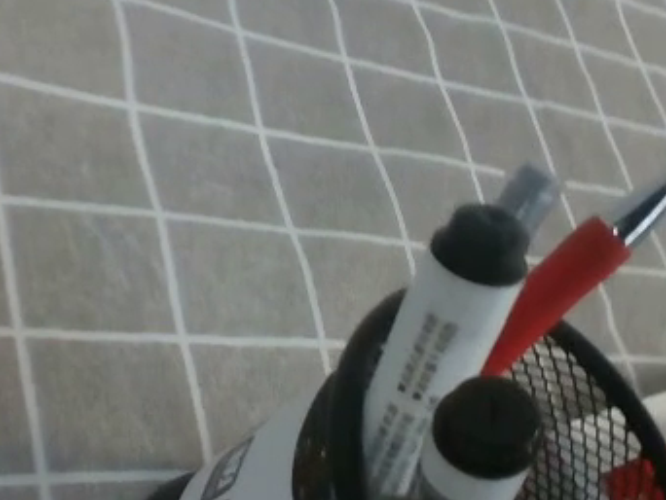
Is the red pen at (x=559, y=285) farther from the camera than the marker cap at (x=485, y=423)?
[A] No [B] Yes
B

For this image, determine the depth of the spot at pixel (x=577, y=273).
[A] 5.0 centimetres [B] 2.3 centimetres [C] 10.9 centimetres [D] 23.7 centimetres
D

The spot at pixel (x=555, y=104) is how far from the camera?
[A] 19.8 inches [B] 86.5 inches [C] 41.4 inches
A

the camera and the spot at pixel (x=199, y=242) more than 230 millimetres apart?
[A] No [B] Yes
B

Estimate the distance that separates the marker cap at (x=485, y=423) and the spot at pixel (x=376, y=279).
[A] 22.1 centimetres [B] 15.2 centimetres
A

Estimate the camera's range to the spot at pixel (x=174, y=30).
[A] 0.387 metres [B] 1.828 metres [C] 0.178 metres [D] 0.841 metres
A

